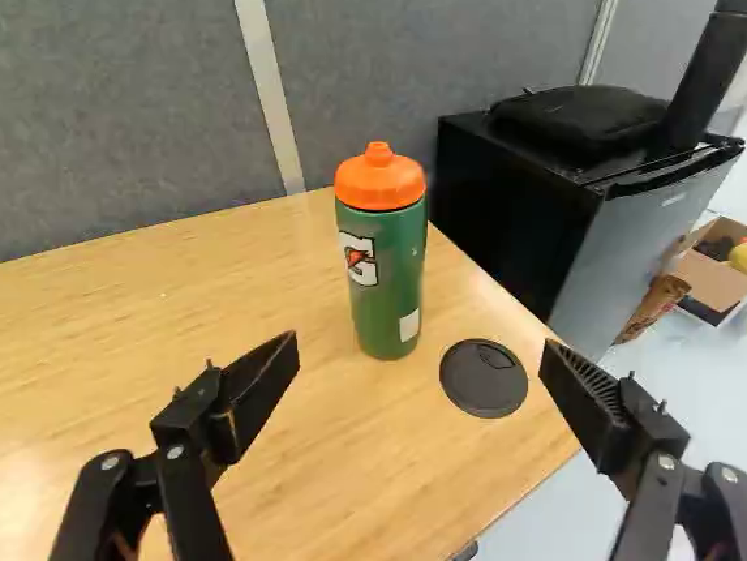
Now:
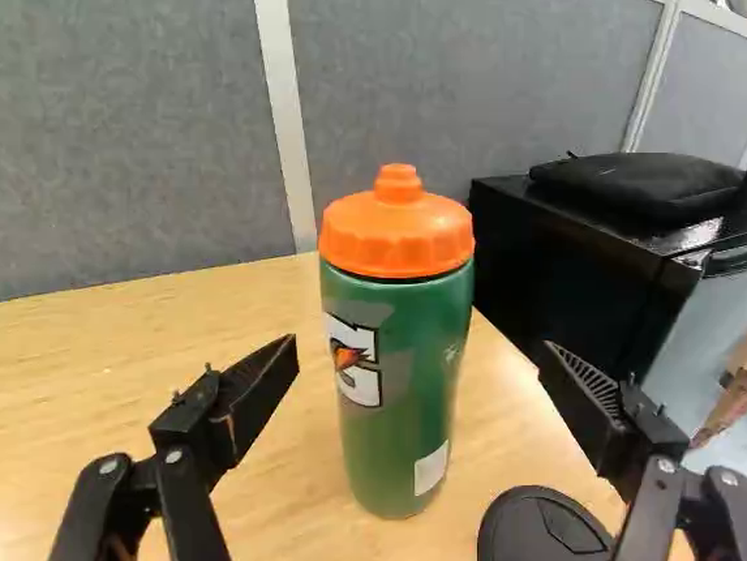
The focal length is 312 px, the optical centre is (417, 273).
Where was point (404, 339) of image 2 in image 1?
[388, 243]
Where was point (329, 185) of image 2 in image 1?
[310, 130]
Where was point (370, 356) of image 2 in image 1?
[370, 255]
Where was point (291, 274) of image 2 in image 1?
[287, 213]
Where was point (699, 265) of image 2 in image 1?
[603, 191]
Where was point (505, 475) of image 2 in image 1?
[460, 332]
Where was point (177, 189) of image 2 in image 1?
[175, 143]
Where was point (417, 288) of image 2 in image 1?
[394, 214]
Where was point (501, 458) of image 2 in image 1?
[456, 326]
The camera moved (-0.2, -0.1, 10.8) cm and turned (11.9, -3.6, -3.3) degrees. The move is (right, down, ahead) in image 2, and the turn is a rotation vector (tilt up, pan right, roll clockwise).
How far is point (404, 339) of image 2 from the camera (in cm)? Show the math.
In image 1: (388, 243)
Lens distortion: small
With the camera's turn undone = (388, 243) rotated by (-11.9, 3.6, 3.3) degrees = (408, 307)
Shift in y = 307 - 339 = -32 px
Pixels from centre = 307 - 273 = 34 px
Depth = (focal length · move down - pixels from centre · move ahead) / shift = (312 · (-0.1) - 34 · 10.8) / (-32) = (-31.2 - 367.2) / (-32) = -398.4 / (-32) = 12.4 cm
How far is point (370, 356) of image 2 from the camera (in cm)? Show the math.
In image 1: (370, 255)
Lens distortion: small
With the camera's turn undone = (370, 255) rotated by (-11.9, 3.6, 3.3) degrees = (389, 318)
Shift in y = 318 - 356 = -38 px
Pixels from centre = 318 - 273 = 45 px
Depth = (focal length · move down - pixels from centre · move ahead) / shift = (312 · (-0.1) - 45 · 10.8) / (-38) = (-31.2 - 486) / (-38) = -517.2 / (-38) = 13.6 cm
